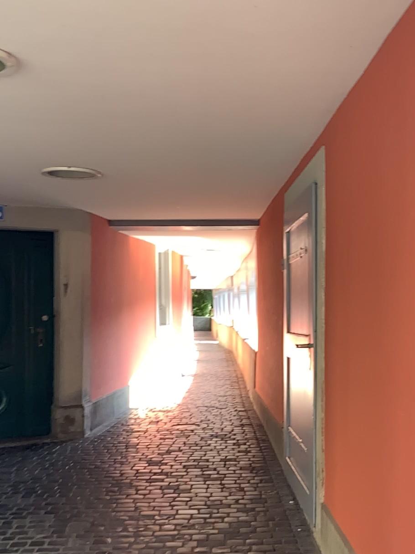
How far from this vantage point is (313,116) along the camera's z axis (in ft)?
11.3

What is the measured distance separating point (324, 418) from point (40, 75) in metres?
2.00

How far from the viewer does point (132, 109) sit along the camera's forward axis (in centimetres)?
335

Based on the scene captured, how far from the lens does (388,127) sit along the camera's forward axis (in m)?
2.44

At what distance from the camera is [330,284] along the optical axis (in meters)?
3.35

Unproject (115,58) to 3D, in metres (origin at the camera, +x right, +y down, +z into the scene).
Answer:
(-0.32, -0.77, 2.67)

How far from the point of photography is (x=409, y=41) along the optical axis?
219 cm

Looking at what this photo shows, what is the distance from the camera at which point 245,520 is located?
13.3ft

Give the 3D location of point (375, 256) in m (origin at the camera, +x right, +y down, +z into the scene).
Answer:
(0.61, -0.07, 2.62)

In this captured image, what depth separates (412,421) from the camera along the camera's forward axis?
2.14m

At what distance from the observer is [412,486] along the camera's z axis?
6.96ft

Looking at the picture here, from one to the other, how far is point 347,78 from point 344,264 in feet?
2.50

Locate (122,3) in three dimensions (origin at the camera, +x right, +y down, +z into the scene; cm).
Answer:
(-25, -80, 221)

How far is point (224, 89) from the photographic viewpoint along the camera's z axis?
3045 millimetres
